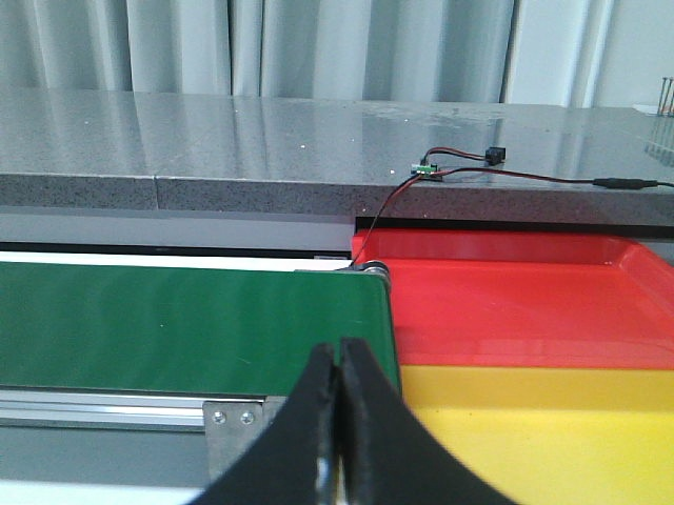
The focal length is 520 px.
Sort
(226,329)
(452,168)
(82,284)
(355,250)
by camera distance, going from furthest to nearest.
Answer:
(452,168), (355,250), (82,284), (226,329)

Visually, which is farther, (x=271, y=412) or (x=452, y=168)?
(x=452, y=168)

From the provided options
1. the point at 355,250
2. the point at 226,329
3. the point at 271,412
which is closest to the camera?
the point at 271,412

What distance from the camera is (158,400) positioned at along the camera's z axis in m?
0.287

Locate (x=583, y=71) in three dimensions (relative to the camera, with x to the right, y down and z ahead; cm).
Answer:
(55.0, -37.3, 115.2)

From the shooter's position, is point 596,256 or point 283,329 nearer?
point 283,329

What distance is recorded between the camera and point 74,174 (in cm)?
56.6

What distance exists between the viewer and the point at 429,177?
22.69 inches

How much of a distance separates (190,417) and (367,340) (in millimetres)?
117

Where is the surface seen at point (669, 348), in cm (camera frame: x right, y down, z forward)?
(28.9, 9.4, 45.1)

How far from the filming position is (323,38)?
1.204m

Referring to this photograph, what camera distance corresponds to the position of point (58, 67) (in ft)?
3.941

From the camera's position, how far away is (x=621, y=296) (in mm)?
536

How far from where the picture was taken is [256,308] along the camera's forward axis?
1.218 feet

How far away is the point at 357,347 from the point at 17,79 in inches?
55.40

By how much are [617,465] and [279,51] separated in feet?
3.493

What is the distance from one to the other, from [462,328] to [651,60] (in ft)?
3.248

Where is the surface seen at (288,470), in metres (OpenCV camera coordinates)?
(-0.006, 0.030, 0.068)

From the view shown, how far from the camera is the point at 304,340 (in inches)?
13.25

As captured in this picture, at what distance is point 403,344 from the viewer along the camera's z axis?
447mm

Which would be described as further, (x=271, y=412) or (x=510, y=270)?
(x=510, y=270)

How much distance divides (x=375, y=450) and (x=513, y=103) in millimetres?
1216

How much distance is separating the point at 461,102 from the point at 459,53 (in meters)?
0.110
